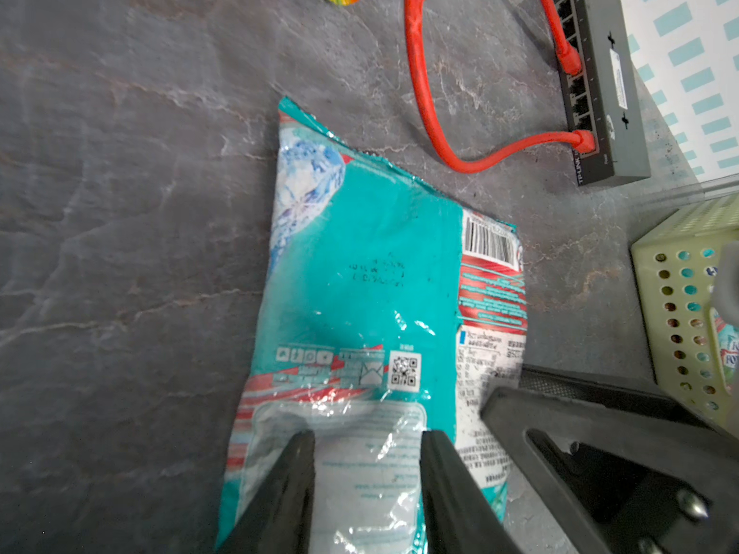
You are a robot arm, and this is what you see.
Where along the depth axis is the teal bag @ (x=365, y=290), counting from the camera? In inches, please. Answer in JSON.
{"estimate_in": 4.2}
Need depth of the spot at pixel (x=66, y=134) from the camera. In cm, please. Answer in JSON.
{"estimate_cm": 8.0}
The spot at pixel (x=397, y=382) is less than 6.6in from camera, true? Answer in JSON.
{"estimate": true}
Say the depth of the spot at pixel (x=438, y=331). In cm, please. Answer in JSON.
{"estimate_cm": 12.1}
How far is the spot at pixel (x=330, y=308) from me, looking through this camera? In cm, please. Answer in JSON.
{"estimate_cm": 10.0}
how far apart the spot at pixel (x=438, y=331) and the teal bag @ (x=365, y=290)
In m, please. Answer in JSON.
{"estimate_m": 0.034}
